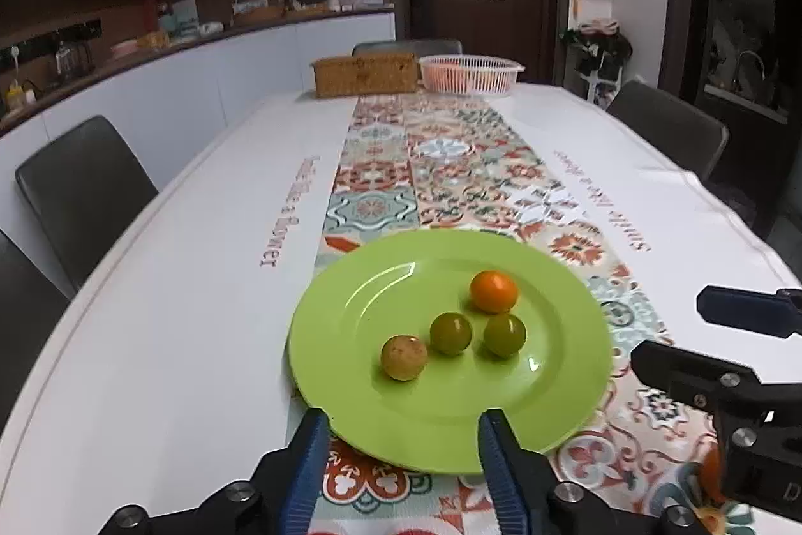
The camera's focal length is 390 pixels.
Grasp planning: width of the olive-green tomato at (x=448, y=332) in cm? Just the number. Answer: 2.7
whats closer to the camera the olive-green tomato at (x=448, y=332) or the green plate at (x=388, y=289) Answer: olive-green tomato
